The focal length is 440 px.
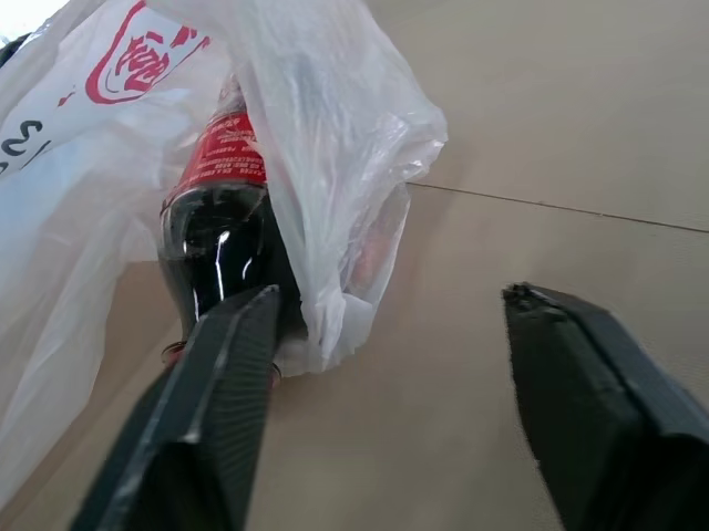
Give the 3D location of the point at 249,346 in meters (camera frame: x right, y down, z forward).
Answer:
(-0.017, 0.014, 0.076)

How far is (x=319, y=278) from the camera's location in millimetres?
109

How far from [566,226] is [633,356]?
8.2cm

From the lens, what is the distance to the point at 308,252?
110mm

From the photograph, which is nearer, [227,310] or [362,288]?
[227,310]

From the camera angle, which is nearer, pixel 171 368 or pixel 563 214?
pixel 171 368

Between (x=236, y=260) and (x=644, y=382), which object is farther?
(x=236, y=260)

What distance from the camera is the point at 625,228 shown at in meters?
0.130

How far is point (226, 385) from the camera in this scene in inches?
2.55

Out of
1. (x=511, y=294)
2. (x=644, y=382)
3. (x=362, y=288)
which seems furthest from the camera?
(x=362, y=288)

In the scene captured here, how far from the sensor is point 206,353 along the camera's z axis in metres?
0.067

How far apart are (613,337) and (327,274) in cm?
6.4

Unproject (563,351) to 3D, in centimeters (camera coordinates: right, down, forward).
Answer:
(3.5, 1.4, 7.0)

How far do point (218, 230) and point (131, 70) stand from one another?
132 millimetres

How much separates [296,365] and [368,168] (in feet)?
0.198

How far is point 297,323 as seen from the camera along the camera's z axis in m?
0.110

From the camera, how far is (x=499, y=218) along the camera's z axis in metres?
0.151

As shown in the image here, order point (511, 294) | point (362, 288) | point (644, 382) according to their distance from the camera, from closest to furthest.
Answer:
point (644, 382), point (511, 294), point (362, 288)

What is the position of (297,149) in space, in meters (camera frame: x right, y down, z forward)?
(-0.014, -0.031, 0.118)

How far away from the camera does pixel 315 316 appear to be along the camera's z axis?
10.6cm

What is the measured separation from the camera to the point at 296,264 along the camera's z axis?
0.110m

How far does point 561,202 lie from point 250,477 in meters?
0.127
